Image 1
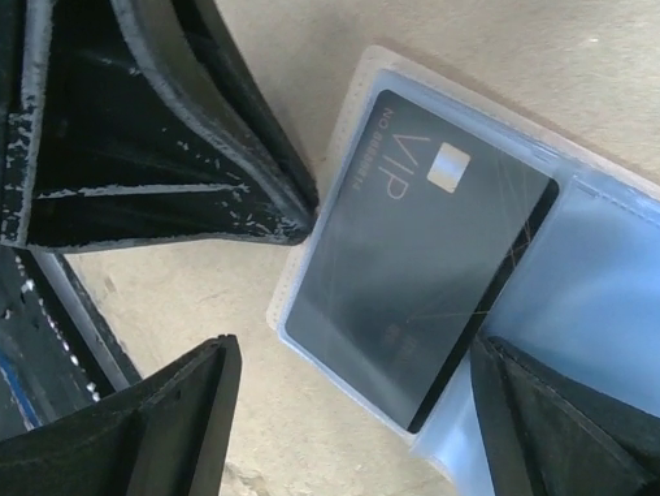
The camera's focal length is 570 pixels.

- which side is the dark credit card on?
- Right.
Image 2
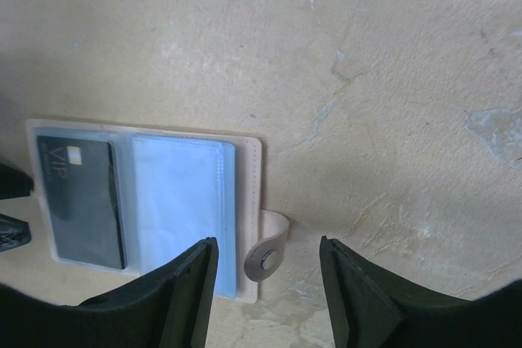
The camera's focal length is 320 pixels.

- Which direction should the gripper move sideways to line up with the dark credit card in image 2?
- Left.
